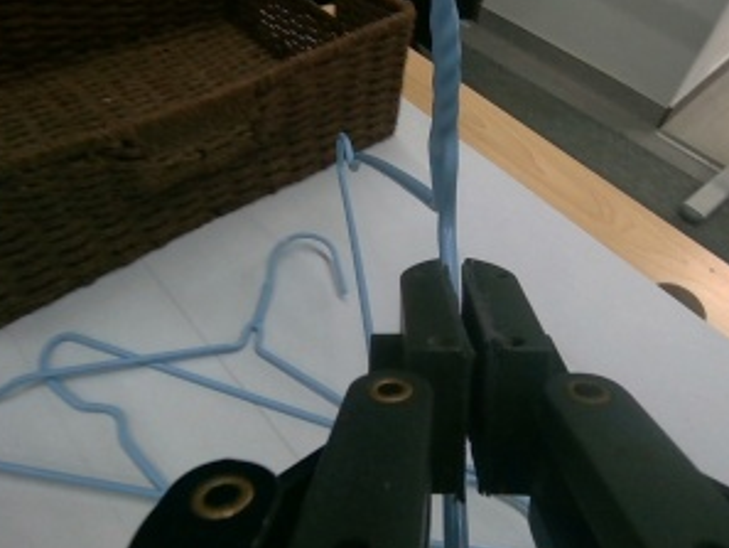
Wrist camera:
What depth does the camera see point (504,13) at in millimetres? A rough figure will do. Number only.
Answer: 1816
Which object, point (136,512) or point (150,330), has more distance to the camera?
Answer: point (150,330)
Which is farther away in this picture, point (99,156) or point (352,313)?
Answer: point (352,313)
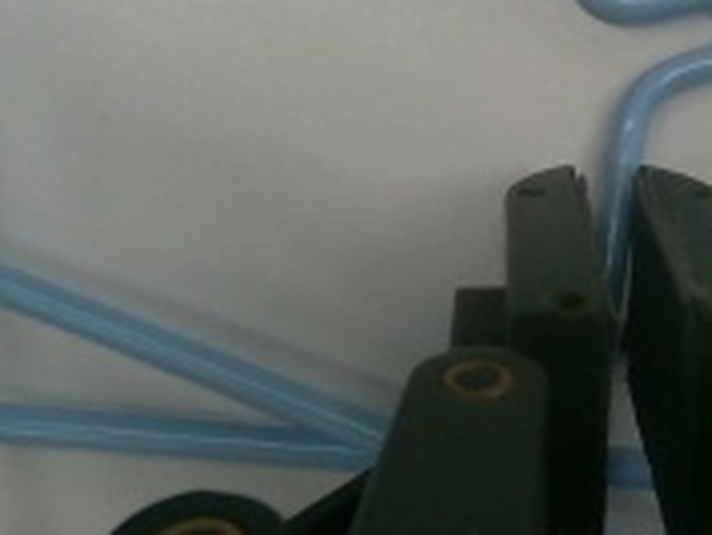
What depth does the camera see point (508,219) at in millimetres? A rough figure will do. Number only.
Answer: 86
